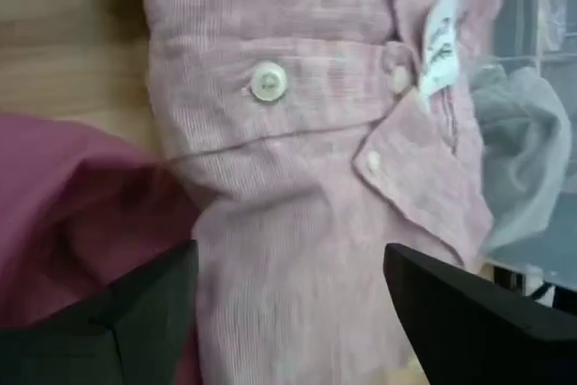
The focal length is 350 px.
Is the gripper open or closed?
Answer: The gripper is open.
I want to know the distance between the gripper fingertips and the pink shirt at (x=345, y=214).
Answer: 1.6 inches
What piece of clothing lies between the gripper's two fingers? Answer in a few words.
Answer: A pink striped shirt
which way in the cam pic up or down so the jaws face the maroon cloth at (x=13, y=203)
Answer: Up
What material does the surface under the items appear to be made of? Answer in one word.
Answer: Wood
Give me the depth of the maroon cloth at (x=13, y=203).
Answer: 3.1 inches
